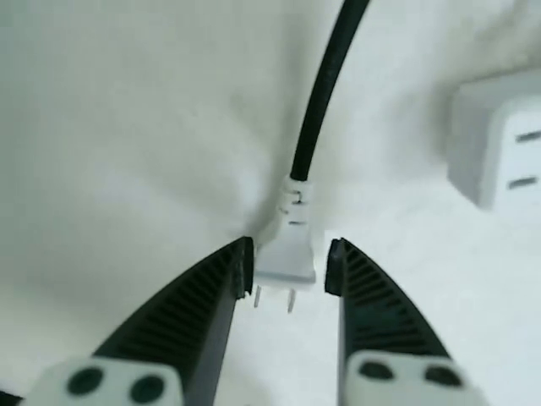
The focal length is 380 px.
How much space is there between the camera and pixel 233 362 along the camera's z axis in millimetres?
168

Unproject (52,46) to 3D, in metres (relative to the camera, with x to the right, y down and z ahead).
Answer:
(-0.060, -0.042, 0.101)

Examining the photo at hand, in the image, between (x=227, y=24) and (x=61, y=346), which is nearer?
(x=227, y=24)

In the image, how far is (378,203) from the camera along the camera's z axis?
0.127m

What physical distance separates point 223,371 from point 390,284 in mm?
102

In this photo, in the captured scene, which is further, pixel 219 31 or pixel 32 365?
pixel 32 365

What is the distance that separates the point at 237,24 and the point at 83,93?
4.8cm

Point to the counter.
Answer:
(111, 126)

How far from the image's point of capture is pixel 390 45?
0.330 ft

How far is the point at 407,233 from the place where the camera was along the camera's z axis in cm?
13.3

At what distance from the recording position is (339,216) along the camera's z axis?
5.09 inches

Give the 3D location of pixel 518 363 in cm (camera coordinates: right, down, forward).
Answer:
(10.6, 7.1, 16.8)

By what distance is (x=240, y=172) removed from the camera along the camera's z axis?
0.121m

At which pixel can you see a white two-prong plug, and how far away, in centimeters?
[286,244], 12.3 centimeters

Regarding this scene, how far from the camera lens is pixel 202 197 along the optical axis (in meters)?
0.126

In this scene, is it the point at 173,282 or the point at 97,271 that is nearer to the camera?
the point at 173,282

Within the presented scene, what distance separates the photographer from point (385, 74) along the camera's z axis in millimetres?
105

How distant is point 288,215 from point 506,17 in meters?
0.078

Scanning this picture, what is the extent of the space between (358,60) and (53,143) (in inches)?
3.66

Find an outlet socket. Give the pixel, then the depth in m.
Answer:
(499, 139), 0.090 m
